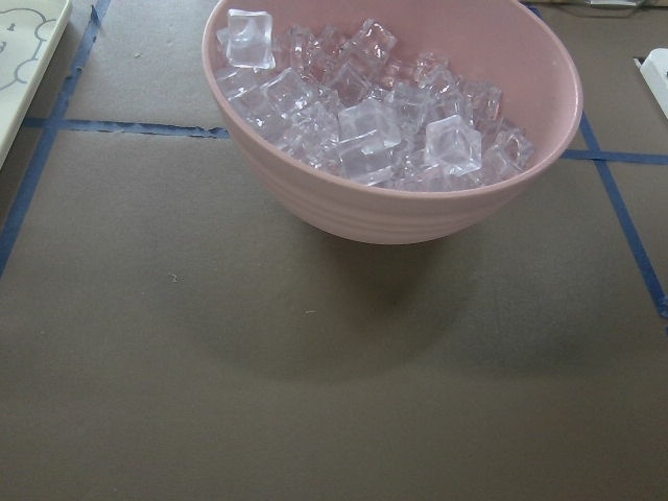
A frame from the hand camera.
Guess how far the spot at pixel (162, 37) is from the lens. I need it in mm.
397 mm

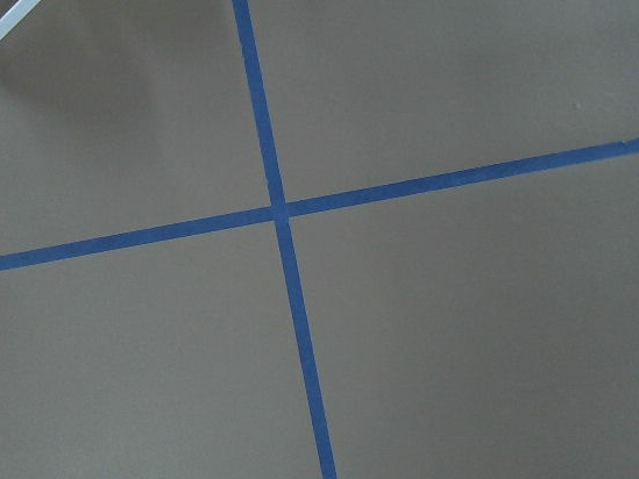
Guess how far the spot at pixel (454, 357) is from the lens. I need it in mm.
368 mm

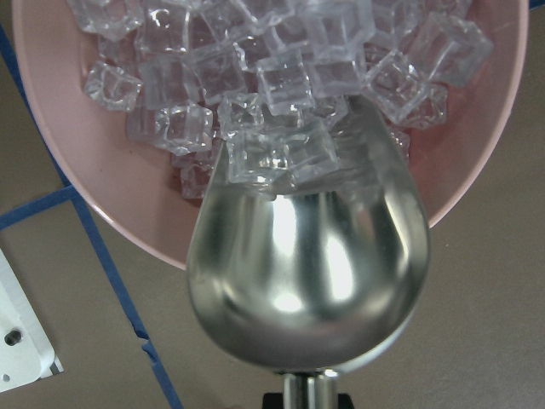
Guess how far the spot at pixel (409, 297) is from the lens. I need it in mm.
133 mm

